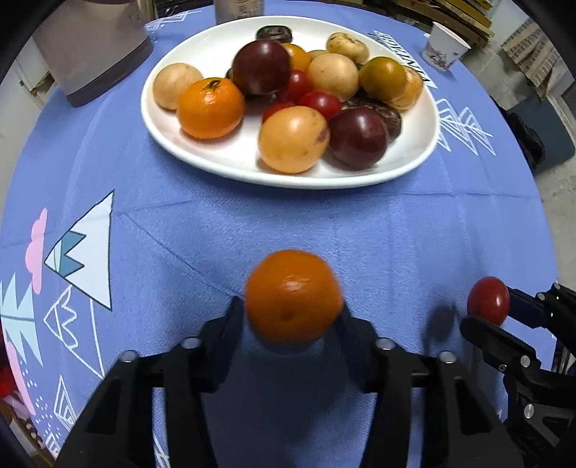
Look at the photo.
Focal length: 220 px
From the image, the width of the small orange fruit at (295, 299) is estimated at 5 centimetres.
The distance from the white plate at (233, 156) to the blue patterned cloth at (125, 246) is 10 centimetres.
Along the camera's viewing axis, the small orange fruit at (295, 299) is 9 centimetres out.
